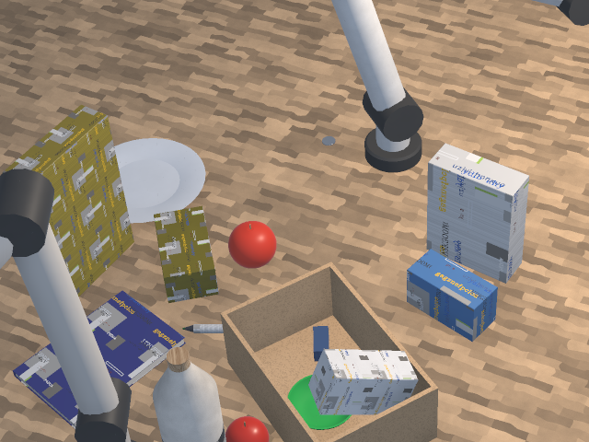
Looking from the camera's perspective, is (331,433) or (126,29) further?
(126,29)

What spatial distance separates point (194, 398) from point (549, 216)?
2.760 feet

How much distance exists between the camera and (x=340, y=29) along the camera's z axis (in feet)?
8.861

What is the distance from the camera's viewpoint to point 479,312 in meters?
2.042

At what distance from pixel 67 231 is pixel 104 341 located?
0.618 feet

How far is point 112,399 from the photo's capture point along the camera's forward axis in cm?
178.5

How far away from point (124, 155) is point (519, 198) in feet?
2.579

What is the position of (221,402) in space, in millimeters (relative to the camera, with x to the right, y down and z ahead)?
(-114, 284, 2022)

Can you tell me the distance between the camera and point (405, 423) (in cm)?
187.8

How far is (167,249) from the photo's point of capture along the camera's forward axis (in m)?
2.180

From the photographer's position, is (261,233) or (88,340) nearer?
(88,340)

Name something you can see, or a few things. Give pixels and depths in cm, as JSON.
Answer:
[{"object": "plate", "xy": [158, 177], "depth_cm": 240.0}]

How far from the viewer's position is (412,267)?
2094 mm

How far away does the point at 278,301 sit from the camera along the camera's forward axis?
203.8cm

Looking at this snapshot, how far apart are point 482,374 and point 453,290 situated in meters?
0.139

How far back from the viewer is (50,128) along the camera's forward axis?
2527mm

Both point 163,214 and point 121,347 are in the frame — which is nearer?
point 121,347

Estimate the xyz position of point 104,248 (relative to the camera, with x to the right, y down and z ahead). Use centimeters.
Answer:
(-32.5, 4.6, 221.3)
